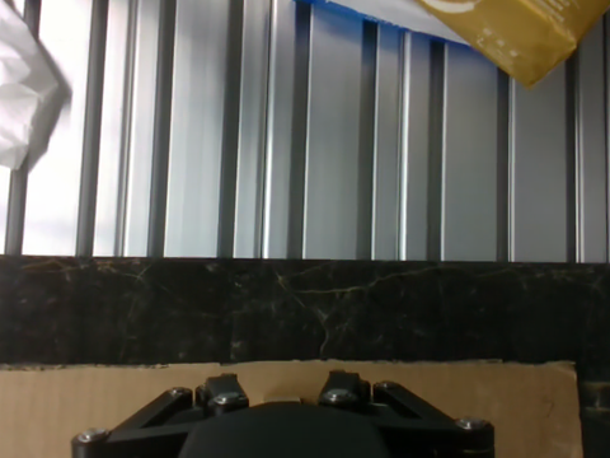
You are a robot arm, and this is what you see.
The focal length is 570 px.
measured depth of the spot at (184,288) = 32.4 centimeters
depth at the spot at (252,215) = 32.9 centimeters
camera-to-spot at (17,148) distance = 32.0 centimeters
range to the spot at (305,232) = 33.0 centimeters
